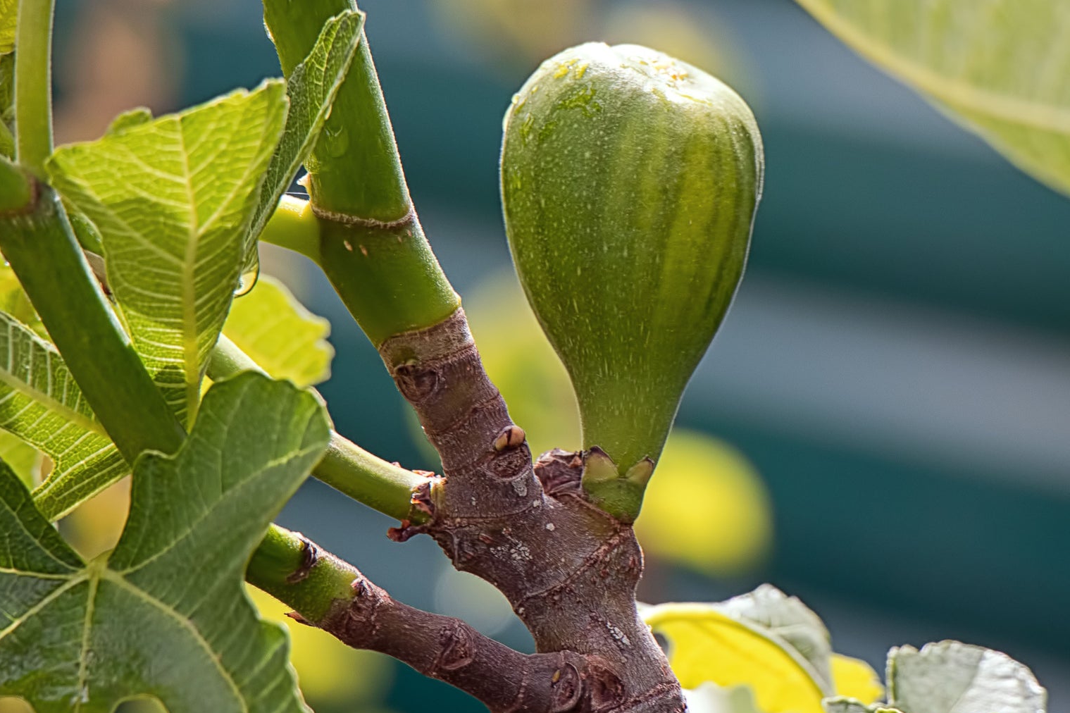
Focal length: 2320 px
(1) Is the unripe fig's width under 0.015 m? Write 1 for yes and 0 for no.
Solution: 0
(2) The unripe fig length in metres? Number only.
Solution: 0.055
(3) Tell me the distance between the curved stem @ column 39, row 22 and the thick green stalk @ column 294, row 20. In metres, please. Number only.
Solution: 0.034
